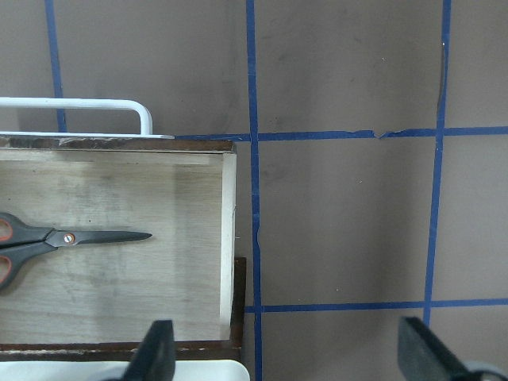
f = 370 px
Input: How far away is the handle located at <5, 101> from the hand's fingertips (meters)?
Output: approx. 0.305 m
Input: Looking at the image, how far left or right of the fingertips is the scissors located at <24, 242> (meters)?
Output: left by 0.232 m
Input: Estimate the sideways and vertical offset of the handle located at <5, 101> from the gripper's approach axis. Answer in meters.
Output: left by 0.226 m, then up by 0.121 m
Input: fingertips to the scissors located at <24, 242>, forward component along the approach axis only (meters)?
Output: approx. 0.188 m
